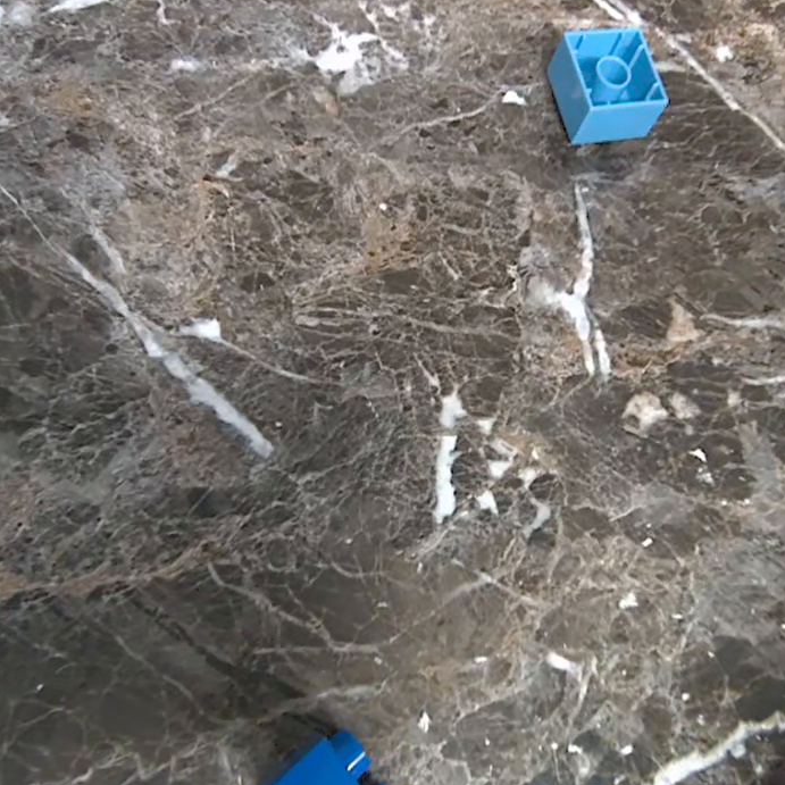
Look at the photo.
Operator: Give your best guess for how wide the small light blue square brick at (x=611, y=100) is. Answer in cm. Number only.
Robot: 3.9
